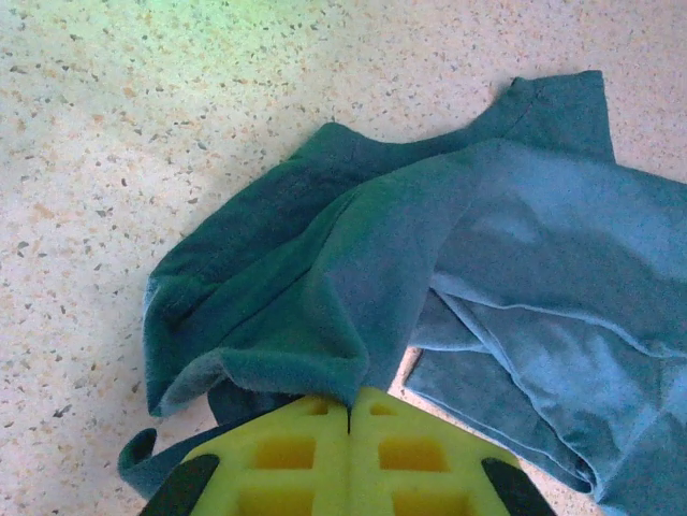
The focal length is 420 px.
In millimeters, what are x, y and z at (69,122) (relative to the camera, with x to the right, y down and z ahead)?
(-112, -55, 168)

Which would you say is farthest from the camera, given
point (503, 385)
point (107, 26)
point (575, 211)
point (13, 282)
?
point (575, 211)

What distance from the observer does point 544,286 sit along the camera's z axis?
0.863 feet

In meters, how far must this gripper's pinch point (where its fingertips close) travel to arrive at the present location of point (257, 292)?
0.095

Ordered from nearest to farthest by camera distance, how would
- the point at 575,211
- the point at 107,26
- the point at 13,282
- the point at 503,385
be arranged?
the point at 13,282 → the point at 107,26 → the point at 503,385 → the point at 575,211

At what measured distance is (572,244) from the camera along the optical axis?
281mm

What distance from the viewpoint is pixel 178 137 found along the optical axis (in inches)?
7.33

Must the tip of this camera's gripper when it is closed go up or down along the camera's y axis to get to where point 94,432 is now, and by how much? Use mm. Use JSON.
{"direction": "down", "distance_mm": 35}

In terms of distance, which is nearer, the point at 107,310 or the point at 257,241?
the point at 107,310

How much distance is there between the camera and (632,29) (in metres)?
0.352

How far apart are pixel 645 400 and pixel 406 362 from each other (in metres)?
0.191

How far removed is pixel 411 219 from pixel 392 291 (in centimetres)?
3.7

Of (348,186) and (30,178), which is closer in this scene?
(30,178)

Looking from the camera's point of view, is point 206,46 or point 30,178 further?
point 206,46

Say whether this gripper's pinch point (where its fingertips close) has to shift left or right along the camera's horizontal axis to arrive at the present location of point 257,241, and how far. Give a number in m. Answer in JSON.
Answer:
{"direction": "left", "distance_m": 0.041}

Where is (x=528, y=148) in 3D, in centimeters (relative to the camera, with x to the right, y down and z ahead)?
(11.7, -6.8, 26.2)

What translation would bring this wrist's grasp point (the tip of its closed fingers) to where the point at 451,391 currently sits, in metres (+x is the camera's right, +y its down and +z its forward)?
(0.059, 0.041, 0.141)

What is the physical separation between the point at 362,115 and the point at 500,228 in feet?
0.354

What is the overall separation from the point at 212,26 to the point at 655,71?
37.9 centimetres

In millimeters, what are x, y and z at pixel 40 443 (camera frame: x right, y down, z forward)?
(-114, 70, 155)

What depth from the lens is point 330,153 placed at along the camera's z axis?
212 mm

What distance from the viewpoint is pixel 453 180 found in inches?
8.40

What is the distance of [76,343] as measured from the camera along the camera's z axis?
163mm

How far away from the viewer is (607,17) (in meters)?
0.338

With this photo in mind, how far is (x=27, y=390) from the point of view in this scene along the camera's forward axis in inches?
6.10

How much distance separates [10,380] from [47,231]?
0.186ft

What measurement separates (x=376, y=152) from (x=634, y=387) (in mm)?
240
